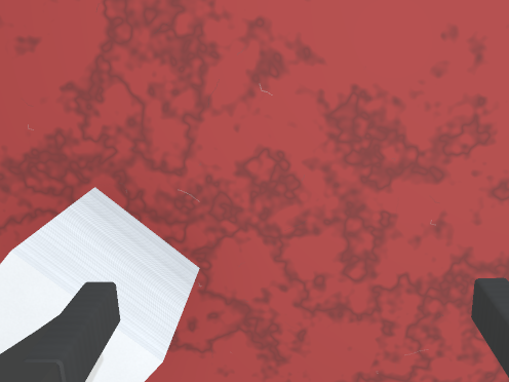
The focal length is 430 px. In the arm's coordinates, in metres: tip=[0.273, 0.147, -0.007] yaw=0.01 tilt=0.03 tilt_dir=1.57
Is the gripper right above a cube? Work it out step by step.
Cube: at (59, 274)
Where the gripper would land: (292, 196)
Error right in the picture ≈ -0.076 m
Error up in the picture ≈ -0.005 m
Picture right, in the arm's axes = (cos(yaw), sin(yaw)) = (cos(0.01), sin(0.01)) = (1.000, 0.010)
Picture up, in the arm's axes = (-sin(yaw), cos(yaw)) = (-0.010, 1.000)
Move = error right × picture right + error up × picture up = -0.076 × (1.000, 0.010) + (-0.005) × (-0.010, 1.000) = (-0.076, -0.006) m
Goal = tip + move = (0.273, 0.147) + (-0.076, -0.006) = (0.197, 0.141) m
Distance to move = √((-0.076)² + (-0.006)²) = 0.076 m
Lined up (within 0.02 m)? 0.076 ≥ 0.02, so no
